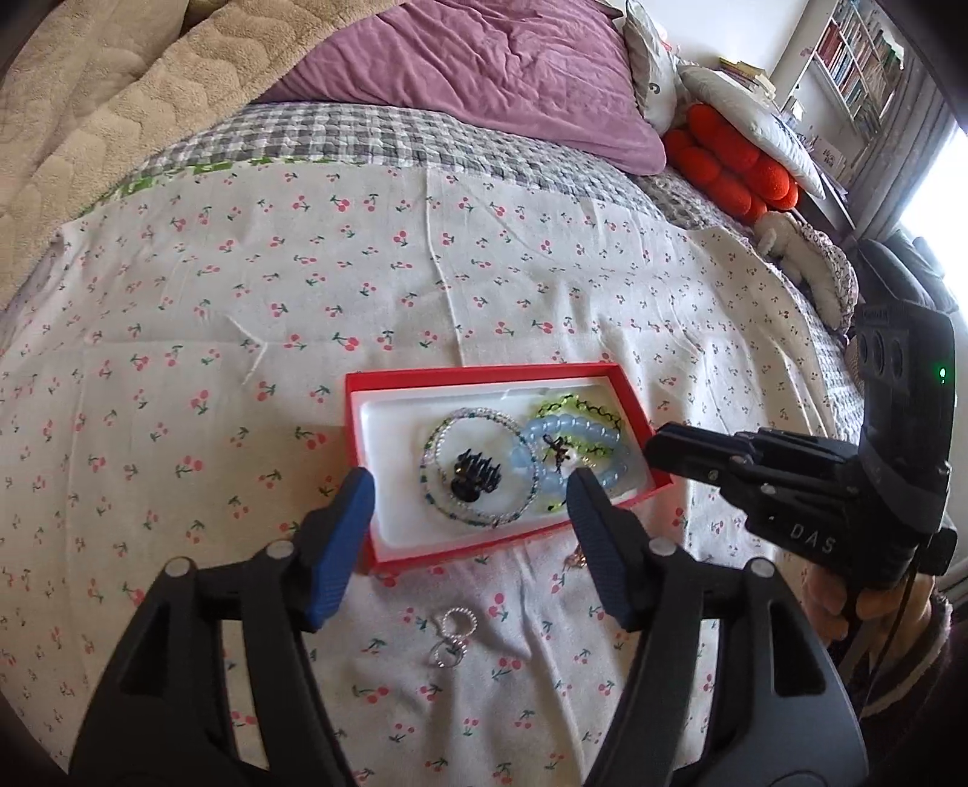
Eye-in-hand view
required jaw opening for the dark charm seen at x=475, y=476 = 2.3 cm.
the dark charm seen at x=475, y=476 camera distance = 17.2 cm.
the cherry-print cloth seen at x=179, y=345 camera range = 19.7 cm.
